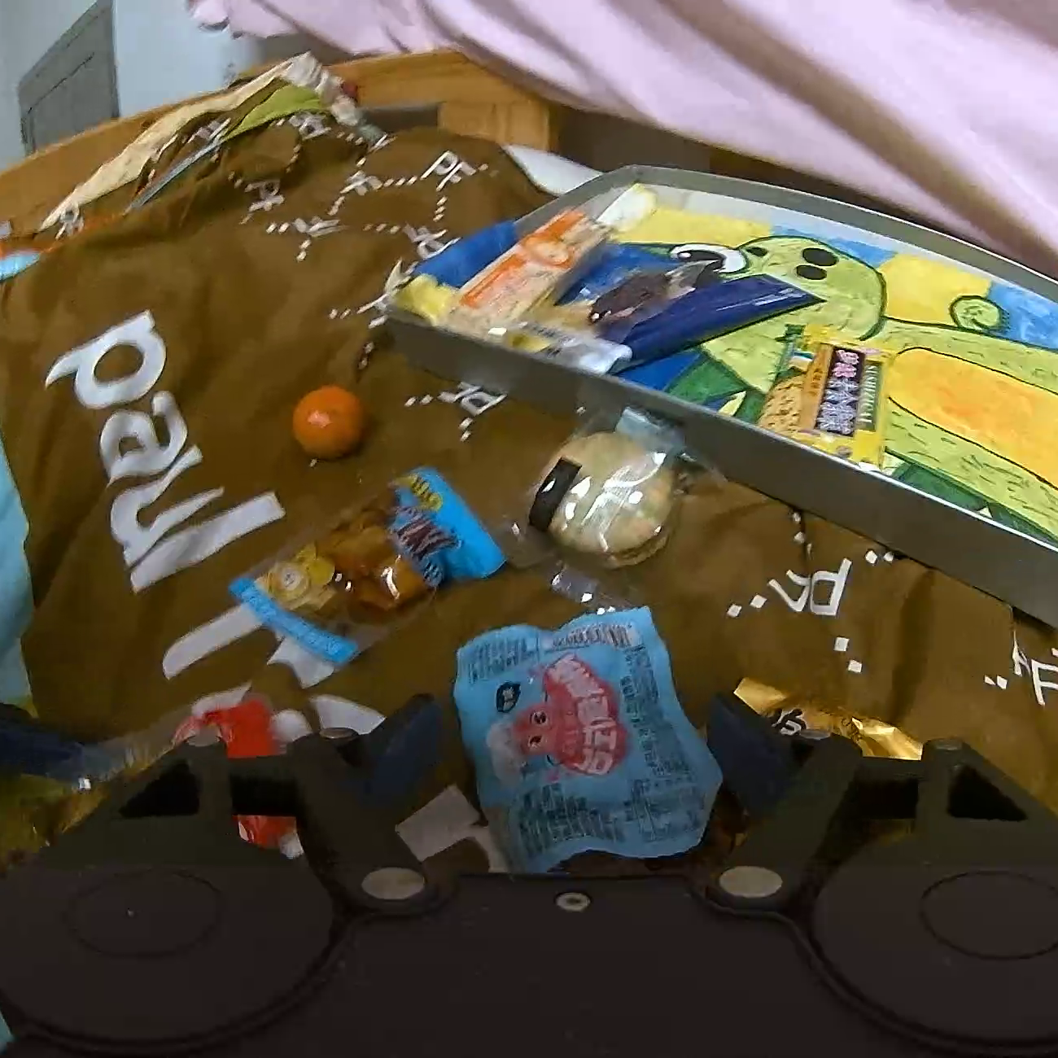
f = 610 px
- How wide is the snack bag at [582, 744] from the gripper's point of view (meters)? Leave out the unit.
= 0.058
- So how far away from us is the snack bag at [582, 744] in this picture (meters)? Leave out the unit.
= 0.149
